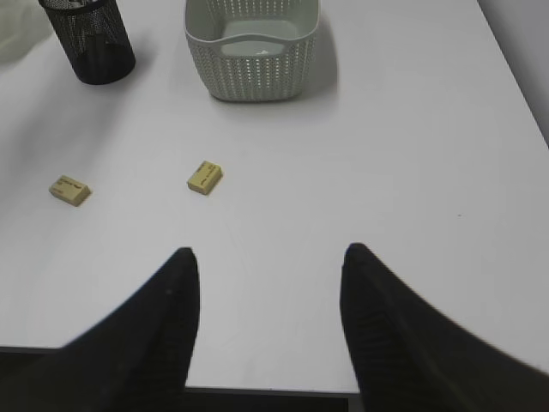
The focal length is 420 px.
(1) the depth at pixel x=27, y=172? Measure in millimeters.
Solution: 435 mm
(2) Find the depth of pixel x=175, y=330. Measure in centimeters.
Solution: 9.5 cm
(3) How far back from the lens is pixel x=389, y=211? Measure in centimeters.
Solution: 39.0 cm
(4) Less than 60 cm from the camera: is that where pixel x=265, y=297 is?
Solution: yep
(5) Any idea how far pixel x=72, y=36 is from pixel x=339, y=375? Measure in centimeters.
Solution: 44.4 cm
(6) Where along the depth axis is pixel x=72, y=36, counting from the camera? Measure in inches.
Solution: 18.7 in
